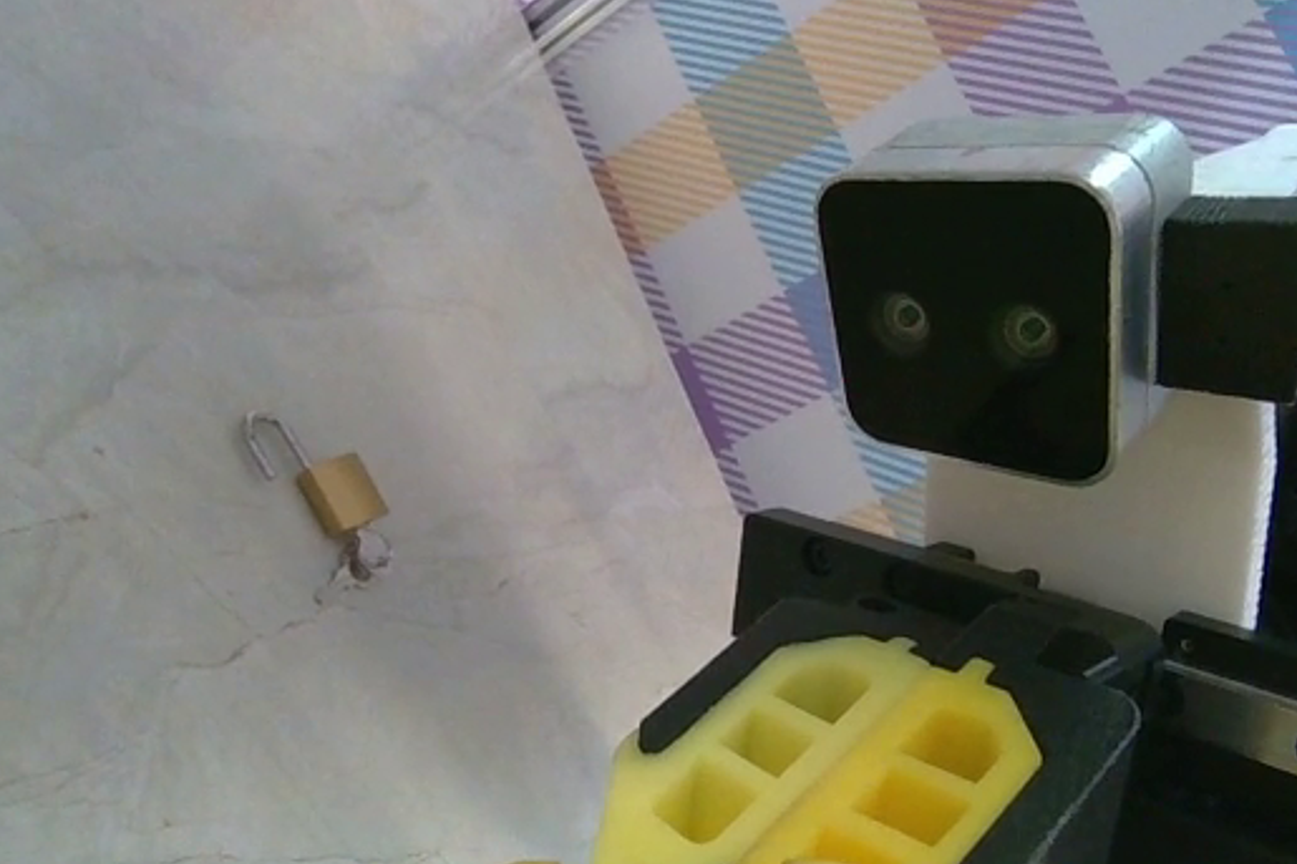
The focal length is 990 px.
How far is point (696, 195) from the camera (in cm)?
78.2
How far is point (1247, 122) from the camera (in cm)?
62.6
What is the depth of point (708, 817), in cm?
11.7
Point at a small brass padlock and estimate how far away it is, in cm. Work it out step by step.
Position in the image: (346, 502)
Edge pixels: (254, 413), (370, 521)
Size in pixels = sqrt((370 - 254)^2 + (521 - 413)^2) = 158 px
Physical size ≈ 5.1 cm
Depth = focal length * physical size / size in pixels = 990 * 5.1 / 158 = 32.0 cm
